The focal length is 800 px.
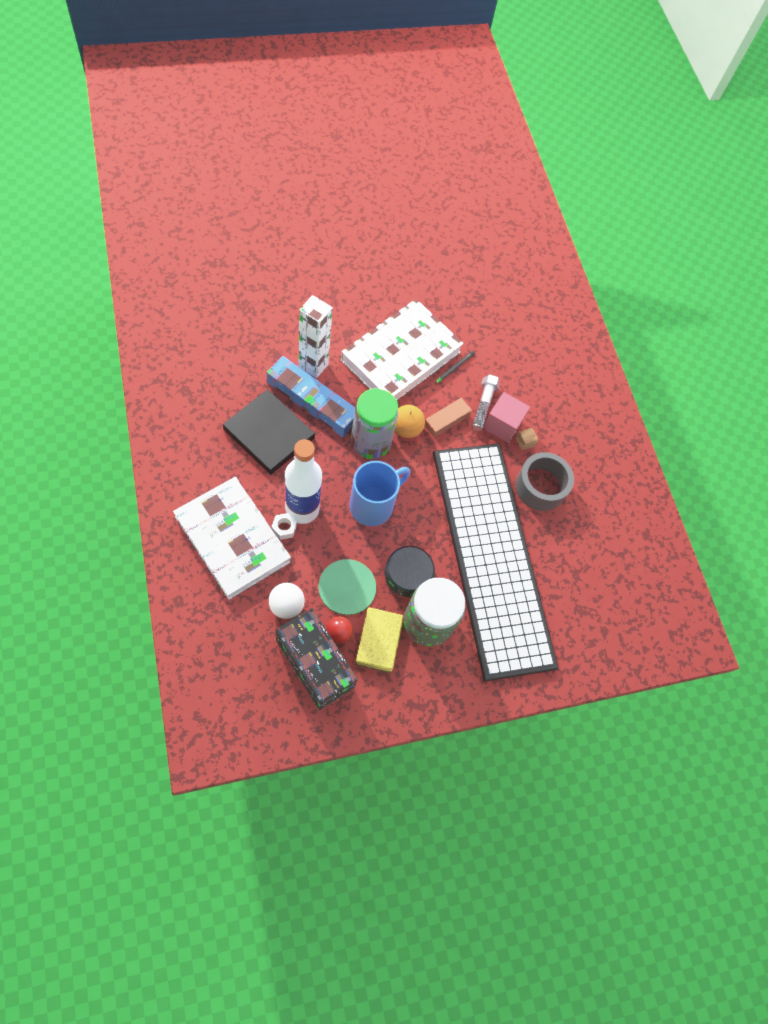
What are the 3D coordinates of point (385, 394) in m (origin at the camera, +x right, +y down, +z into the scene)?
(0.003, -0.204, 1.398)

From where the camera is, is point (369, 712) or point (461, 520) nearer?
point (369, 712)

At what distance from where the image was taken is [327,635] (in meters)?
1.28

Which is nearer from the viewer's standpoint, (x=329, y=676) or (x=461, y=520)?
(x=329, y=676)

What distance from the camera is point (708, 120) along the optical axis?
10.330 ft

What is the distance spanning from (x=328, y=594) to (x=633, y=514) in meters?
0.59

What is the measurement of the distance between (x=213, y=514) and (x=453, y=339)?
0.58 meters

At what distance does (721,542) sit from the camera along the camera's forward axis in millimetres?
2420

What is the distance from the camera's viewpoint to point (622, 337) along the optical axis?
2685mm

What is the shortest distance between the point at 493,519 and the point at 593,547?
0.19 m

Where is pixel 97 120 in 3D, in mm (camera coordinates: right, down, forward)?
(-623, -852, 1751)

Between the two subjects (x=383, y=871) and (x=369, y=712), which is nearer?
(x=369, y=712)

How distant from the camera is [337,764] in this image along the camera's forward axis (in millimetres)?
2051

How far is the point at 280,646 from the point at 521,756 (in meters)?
1.03

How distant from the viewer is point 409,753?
81.91 inches

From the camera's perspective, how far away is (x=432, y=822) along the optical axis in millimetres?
2020

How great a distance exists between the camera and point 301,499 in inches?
52.49

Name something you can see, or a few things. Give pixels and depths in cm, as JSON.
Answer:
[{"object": "book", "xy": [232, 537], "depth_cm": 137.9}, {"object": "mug", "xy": [375, 488], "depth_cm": 146.8}]
